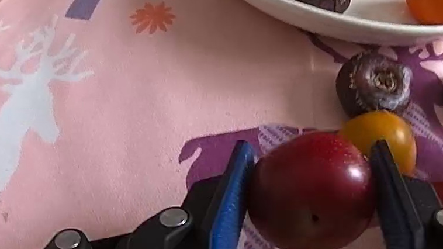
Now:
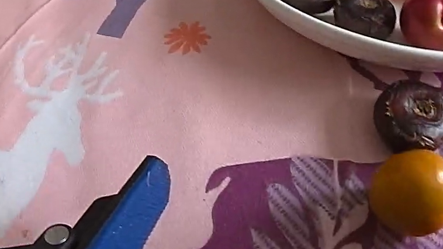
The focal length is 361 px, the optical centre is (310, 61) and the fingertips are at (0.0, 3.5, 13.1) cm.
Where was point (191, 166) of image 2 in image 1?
[163, 139]
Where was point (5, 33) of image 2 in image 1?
out of view
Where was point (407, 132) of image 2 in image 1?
[369, 105]
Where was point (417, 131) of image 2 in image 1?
[379, 104]
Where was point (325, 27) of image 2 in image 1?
[286, 3]
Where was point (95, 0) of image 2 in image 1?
out of view
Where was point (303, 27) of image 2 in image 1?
[264, 4]
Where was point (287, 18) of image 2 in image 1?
out of view
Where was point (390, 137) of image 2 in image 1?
[353, 108]
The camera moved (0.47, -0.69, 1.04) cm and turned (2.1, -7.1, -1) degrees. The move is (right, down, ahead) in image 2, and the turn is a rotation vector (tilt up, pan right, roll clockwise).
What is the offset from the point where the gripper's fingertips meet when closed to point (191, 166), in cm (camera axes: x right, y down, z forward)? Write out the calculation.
Same point in image 1: (163, 139)
Lens distortion: too large to triangulate
Depth ≈ 16.1 cm
Right of the camera ≈ -5.7 cm
Down from the camera ≈ 5.0 cm
Offset = (right, down, depth) - fingertips = (-5.7, 5.0, 16.1) - (0.0, 3.5, 13.1) = (-5.7, 1.5, 3.0) cm
Between the fingers? no
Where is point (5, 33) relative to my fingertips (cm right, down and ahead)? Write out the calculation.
Same point in image 1: out of view, so can't triangulate
Depth ≈ 21.3 cm
Right of the camera ≈ -24.7 cm
Down from the camera ≈ -2.3 cm
Offset = (right, down, depth) - fingertips = (-24.7, -2.3, 21.3) - (0.0, 3.5, 13.1) = (-24.7, -5.8, 8.2) cm
Between the fingers? no
